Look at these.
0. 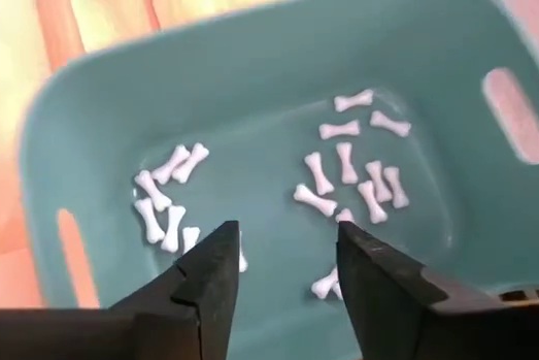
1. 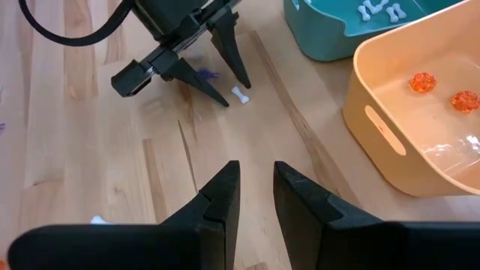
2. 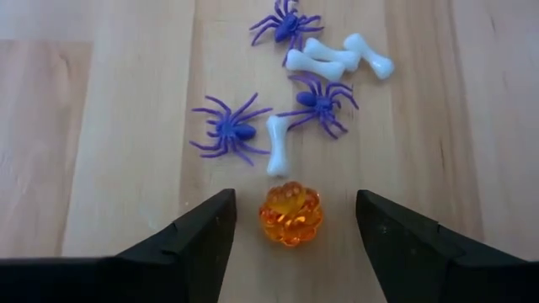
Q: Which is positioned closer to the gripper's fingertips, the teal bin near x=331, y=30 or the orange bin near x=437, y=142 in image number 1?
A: The teal bin.
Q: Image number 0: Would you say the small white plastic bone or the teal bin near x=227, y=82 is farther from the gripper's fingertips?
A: The small white plastic bone.
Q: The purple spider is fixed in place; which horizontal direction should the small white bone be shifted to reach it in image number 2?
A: Left.
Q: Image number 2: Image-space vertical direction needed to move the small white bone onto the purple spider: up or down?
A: Down.
